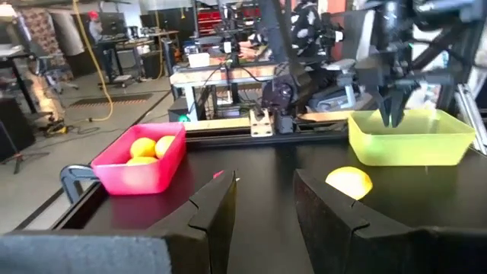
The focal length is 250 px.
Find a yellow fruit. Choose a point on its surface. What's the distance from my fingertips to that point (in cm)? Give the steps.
Where the fingertips would meet: at (268, 182), depth ≈ 11.0 cm
Yellow fruit: at (347, 178), depth ≈ 36.5 cm
Forward = object depth − fingertip depth = 36.5 − 11.0 = 25.5 cm
Right of the fingertips ≈ 14.2 cm
Down from the fingertips ≈ 3.9 cm
Straight-line distance = √(forward² + right² + down²) = √(25.5² + 14.2² + 3.9²) = 29.4 cm
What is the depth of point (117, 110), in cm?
370.4
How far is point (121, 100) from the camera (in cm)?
419.6
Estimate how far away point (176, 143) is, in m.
0.504
